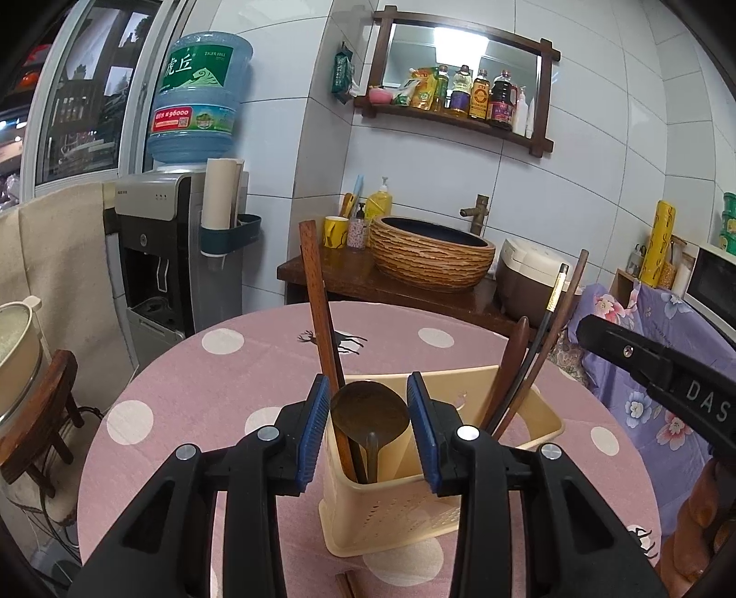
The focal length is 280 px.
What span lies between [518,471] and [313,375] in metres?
0.34

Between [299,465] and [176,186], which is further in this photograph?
[176,186]

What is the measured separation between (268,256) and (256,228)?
122 mm

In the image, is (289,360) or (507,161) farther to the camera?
(507,161)

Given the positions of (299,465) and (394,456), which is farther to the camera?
(394,456)

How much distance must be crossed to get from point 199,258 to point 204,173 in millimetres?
216

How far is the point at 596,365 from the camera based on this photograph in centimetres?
56.7

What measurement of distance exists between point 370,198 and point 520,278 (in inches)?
24.50

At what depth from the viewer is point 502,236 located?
3.281 feet

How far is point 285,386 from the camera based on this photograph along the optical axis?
0.35 metres

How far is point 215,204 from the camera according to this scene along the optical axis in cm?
53.7

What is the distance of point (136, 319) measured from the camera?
660 millimetres

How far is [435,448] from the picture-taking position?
0.227ft

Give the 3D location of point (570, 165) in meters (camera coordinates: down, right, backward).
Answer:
(-0.571, 0.805, -0.804)

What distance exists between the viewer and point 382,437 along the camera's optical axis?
0.374 ft

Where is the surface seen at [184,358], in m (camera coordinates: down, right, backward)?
(0.072, -0.268, -0.343)

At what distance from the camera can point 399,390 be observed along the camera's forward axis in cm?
17.0
